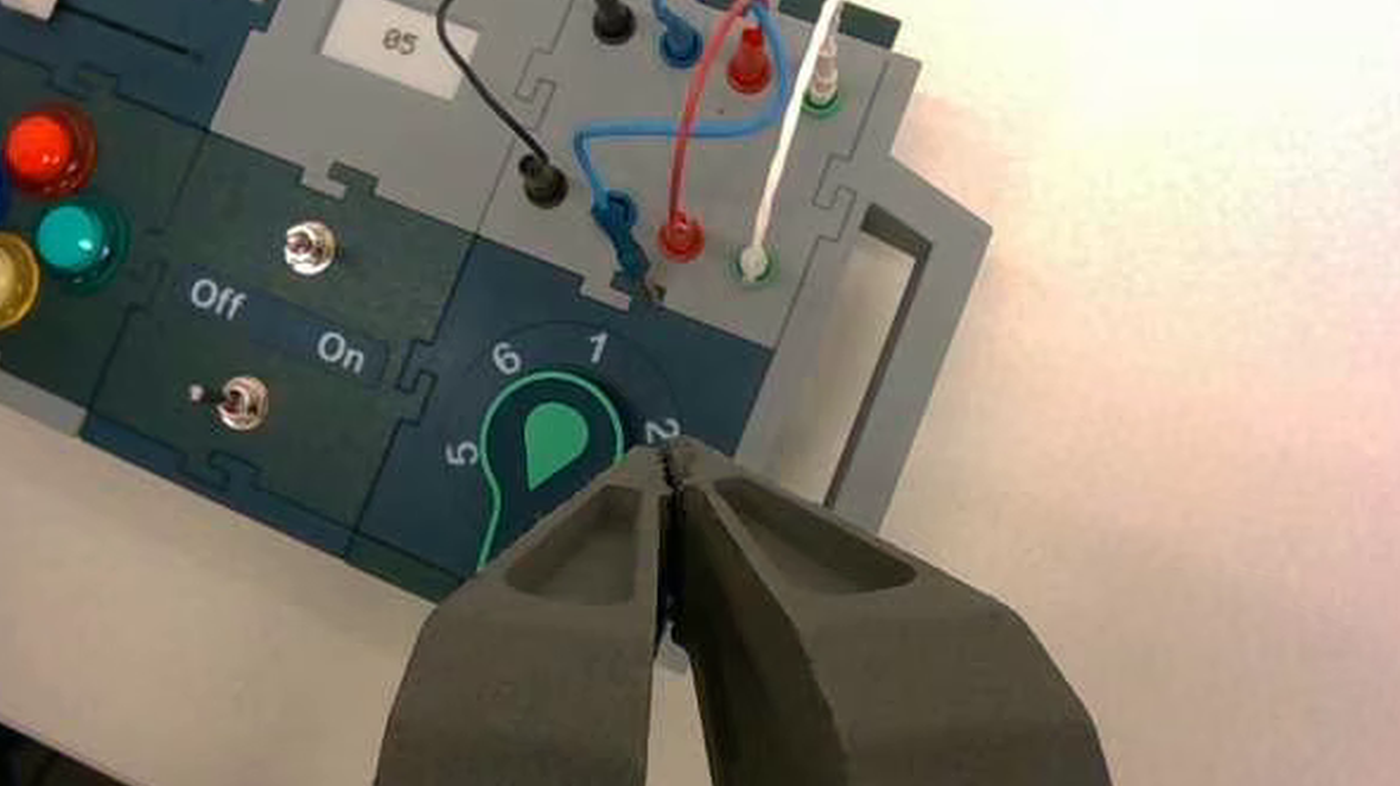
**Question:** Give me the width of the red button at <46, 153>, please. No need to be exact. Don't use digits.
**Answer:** Three centimetres

